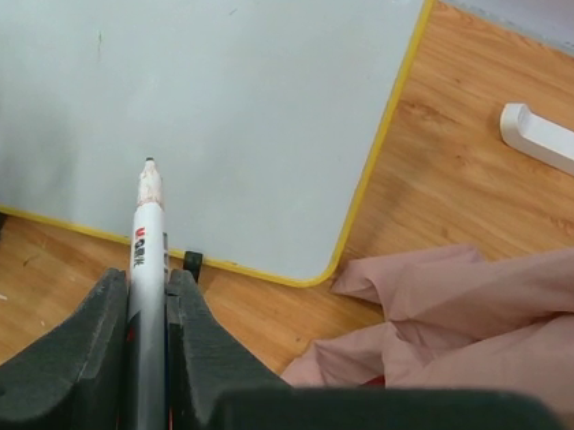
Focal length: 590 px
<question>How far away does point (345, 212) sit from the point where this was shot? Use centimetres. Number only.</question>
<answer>42.6</answer>
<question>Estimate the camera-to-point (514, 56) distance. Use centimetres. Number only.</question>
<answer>63.3</answer>
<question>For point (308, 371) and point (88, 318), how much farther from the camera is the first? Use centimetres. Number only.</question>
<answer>31.8</answer>
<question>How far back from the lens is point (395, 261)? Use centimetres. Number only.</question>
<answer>44.5</answer>
